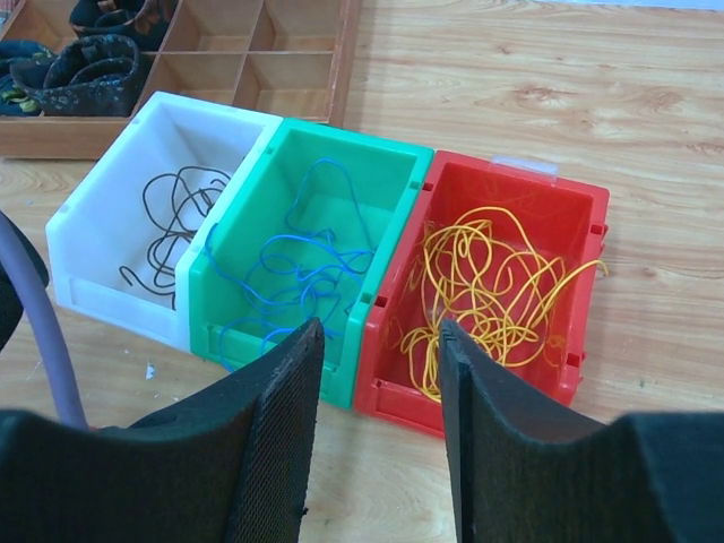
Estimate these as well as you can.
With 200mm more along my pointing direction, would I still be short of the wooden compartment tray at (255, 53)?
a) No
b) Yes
b

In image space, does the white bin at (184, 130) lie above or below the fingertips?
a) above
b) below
a

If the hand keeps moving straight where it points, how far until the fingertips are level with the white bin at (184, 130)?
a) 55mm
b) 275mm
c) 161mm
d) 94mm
b

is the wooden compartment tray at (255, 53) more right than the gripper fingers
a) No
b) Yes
a

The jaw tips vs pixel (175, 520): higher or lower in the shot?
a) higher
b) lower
a

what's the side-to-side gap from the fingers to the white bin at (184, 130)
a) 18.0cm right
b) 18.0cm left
b

